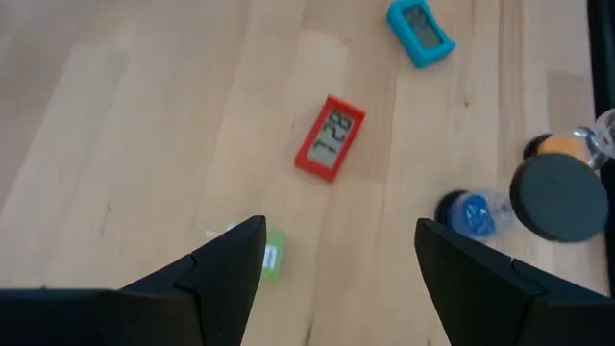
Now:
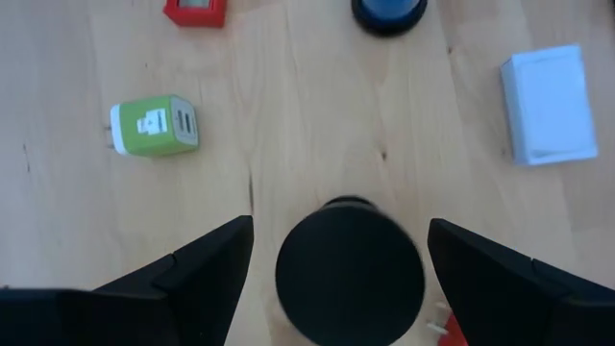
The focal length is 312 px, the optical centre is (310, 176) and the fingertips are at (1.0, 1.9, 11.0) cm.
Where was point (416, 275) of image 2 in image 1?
out of view
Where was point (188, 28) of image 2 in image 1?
[304, 171]
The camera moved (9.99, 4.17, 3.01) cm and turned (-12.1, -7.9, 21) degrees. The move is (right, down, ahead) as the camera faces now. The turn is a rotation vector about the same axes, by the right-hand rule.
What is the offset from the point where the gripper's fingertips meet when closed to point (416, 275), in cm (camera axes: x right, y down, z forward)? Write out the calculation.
Match in image 1: out of view, so can't triangulate
Depth by eye ≈ 9.8 cm
Right of the camera = (x - centre x) × depth / focal length = (416 - 310) × 9.8 / 312 = 3.3 cm
Down from the camera = (y - centre y) × depth / focal length = (275 - 176) × 9.8 / 312 = 3.1 cm
Offset = (right, down, depth) - fingertips = (3.3, 3.1, 9.8) - (1.0, 1.9, 11.0) = (2.3, 1.2, -1.2) cm
Between the fingers? maybe
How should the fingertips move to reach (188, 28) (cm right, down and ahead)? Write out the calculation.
Match in image 1: (304, 171)
Lens distortion: small
Without the rotation = (304, 171) rotated by (12.1, 7.9, -21) degrees = (333, 100)
Shift in x = 333 - 188 = 145 px
Pixels from centre = 333 - 310 = 23 px
Depth = (focal length × move right - pixels from centre × move ahead) / shift = (312 × 9.99 - 23 × 3.01) / 145 = (3116.88 - 69.23) / 145 = 3047.65 / 145 = 21.0 cm
Right of the camera ≈ -8.3 cm
Down from the camera ≈ -10.1 cm
Offset = (right, down, depth) - fingertips = (-8.3, -10.1, 21.0) - (1.0, 1.9, 11.0) = (-9.3, -12.0, 10.0) cm
Between the fingers? no
